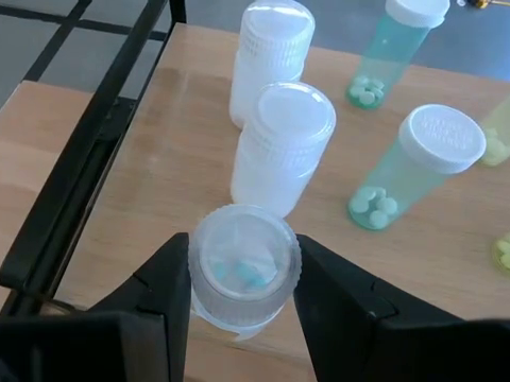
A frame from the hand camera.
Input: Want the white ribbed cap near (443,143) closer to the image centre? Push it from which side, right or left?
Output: right
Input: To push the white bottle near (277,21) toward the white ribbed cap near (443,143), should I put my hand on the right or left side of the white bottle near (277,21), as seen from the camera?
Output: left
